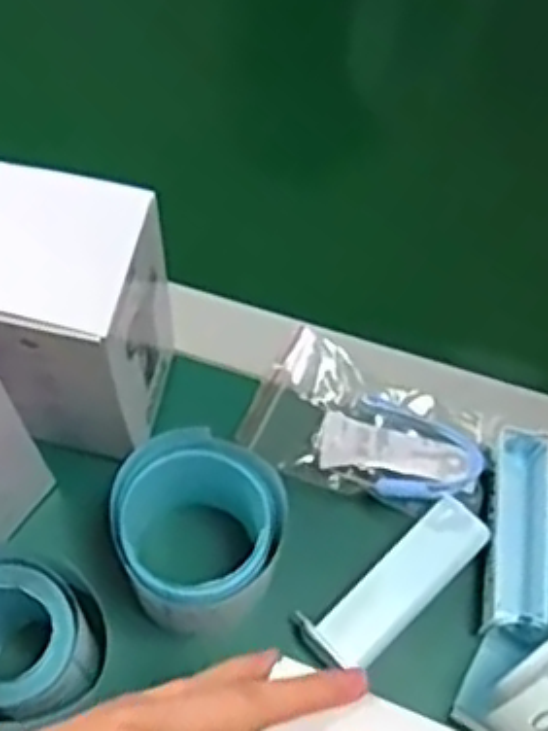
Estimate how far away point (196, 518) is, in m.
0.477
